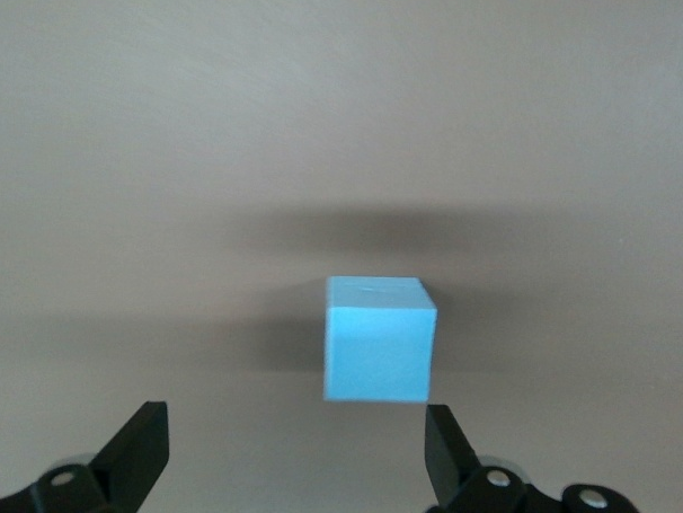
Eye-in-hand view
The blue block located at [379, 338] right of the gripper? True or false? True
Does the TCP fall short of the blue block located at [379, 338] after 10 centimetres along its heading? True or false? False
